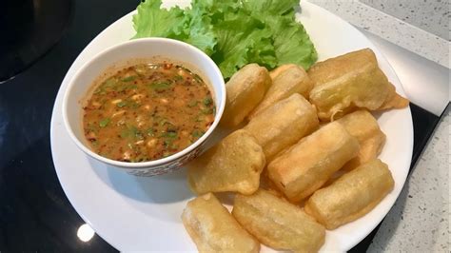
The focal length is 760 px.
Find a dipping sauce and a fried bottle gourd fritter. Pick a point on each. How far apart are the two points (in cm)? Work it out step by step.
Dipping sauce: at (147, 112), depth ≈ 53.2 cm
Fried bottle gourd fritter: at (351, 86), depth ≈ 55.3 cm
Offset in the image plane ≈ 14.7 cm
Depth offset = 55.3 - 53.2 = 2.1 cm
Straight-line distance = √(offset in the image plane² + depth offset²) = √(14.7² + 2.1²) = 14.8 cm
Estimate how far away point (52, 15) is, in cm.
71.6
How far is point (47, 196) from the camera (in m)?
0.60
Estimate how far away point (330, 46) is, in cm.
60.2
